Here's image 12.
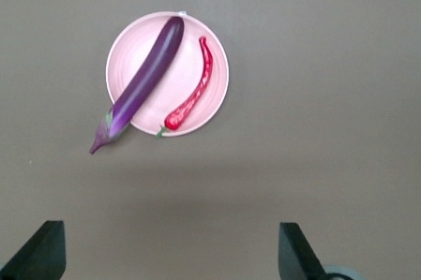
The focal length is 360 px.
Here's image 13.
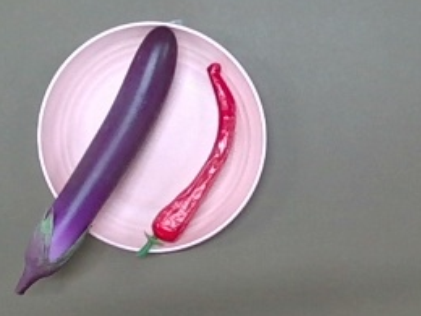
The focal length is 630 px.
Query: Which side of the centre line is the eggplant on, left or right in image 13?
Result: left
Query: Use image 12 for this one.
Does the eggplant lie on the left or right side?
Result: left
